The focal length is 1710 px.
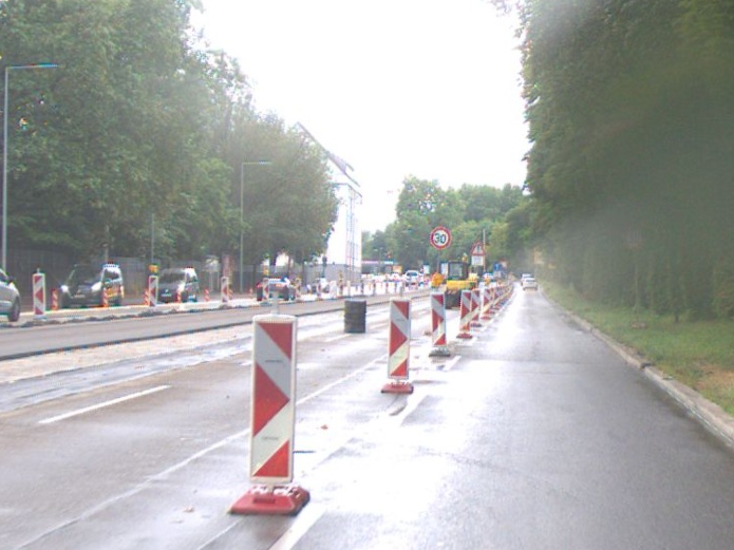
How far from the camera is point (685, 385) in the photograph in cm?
2324

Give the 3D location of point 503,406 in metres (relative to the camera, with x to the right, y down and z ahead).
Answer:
(1.62, 1.49, 20.21)

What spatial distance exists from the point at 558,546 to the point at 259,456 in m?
2.93

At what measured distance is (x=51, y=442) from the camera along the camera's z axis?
14925mm

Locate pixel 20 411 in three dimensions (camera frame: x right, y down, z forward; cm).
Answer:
(-354, 134, 1810)

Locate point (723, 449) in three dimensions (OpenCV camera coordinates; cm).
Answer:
(325, 151, 1529)

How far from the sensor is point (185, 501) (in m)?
11.2

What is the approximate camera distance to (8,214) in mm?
78857

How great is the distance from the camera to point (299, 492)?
1156cm

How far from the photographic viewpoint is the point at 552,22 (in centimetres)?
4478

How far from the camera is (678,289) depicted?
2035 inches

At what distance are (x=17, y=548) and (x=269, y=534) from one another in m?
1.34

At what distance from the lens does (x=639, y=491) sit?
39.5 ft

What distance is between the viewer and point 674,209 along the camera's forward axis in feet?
169
